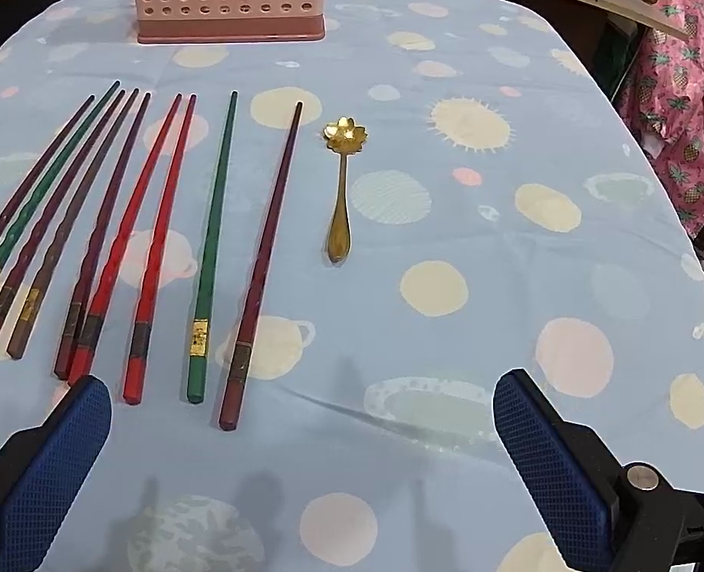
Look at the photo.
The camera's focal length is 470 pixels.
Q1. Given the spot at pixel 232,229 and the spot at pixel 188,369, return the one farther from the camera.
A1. The spot at pixel 232,229

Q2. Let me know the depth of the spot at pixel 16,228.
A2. 234 mm

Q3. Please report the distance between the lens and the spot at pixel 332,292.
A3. 236 mm

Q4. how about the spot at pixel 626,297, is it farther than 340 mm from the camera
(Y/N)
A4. N

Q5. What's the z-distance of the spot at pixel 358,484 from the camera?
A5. 180 mm

